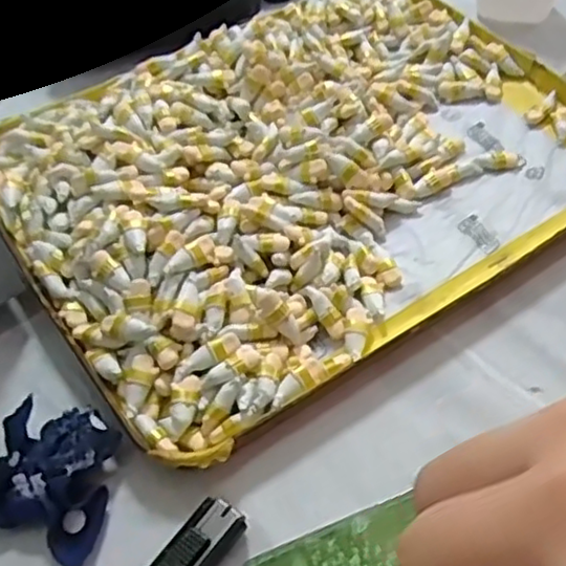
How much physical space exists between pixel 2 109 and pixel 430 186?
8.59 inches

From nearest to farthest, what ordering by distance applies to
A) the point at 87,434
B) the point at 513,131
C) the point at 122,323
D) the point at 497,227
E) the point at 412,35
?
the point at 87,434
the point at 122,323
the point at 497,227
the point at 513,131
the point at 412,35

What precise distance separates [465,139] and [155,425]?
0.188 meters

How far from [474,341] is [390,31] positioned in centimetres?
18.9

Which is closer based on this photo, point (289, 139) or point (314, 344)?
point (314, 344)

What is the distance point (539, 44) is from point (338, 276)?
0.196 meters

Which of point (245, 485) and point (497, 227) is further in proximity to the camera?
point (497, 227)

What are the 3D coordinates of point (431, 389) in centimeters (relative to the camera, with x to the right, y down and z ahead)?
(5.2, 3.7, 23.4)

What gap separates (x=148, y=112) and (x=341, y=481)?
0.186m

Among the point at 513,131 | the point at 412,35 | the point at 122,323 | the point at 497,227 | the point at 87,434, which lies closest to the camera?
the point at 87,434

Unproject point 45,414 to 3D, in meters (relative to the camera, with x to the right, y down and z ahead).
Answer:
(-0.083, 0.046, 0.244)

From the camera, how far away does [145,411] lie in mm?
232

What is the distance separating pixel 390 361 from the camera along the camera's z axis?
0.243 meters

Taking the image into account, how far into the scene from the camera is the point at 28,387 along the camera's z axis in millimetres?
253

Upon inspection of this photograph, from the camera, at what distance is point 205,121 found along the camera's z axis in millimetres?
314

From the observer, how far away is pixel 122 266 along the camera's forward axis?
0.253 metres

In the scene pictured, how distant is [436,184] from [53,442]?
0.590 ft

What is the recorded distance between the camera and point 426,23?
14.29 inches

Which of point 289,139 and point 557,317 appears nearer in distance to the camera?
point 557,317

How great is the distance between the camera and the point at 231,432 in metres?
0.218

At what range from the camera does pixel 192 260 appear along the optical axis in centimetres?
24.9

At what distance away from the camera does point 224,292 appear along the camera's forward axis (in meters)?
0.245

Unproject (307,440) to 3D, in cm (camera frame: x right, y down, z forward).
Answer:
(0.8, 5.4, 22.8)
